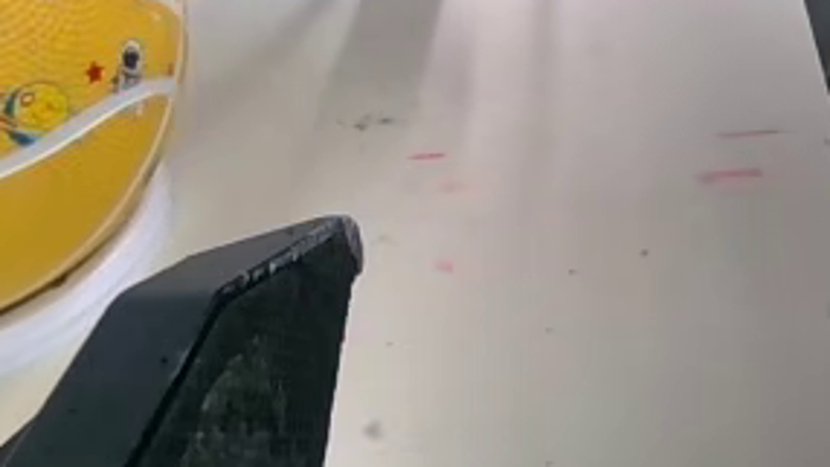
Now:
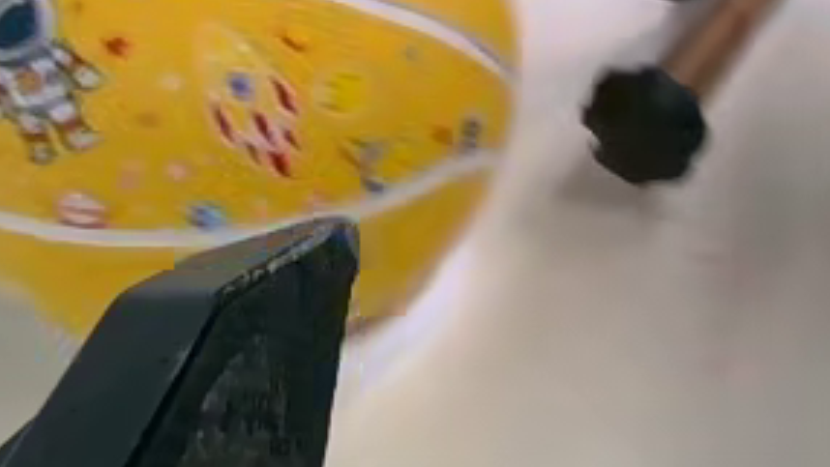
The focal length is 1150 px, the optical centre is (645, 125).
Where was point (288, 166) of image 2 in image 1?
out of view
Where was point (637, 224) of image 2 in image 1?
[348, 140]
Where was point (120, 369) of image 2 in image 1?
on the gripper
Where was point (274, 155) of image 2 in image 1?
out of view
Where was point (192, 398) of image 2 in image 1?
on the gripper
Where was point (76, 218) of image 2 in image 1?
out of view
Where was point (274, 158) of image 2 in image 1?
out of view
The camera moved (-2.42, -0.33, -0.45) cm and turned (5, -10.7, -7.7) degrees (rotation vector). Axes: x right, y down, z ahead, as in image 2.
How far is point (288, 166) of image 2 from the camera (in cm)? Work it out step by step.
In image 1: out of view, so can't triangulate
Depth by eye ≈ 25.7 cm
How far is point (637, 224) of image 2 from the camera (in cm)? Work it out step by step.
In image 1: (348, 140)
Lens distortion: small
Corrected for the turn = (348, 140) rotated by (-5, 10.7, 7.7) degrees = (562, 214)
Parallax in x = 562 - 637 = -75 px
Pixels from centre = 562 - 645 = -83 px
Depth = (focal length * move right - pixels from centre * move ahead) / parallax = (1150 * (-2.42) - (-83) * (-0.45)) / (-75) = (-2783 - 37.35) / (-75) = -2820.35 / (-75) = 37.6 cm
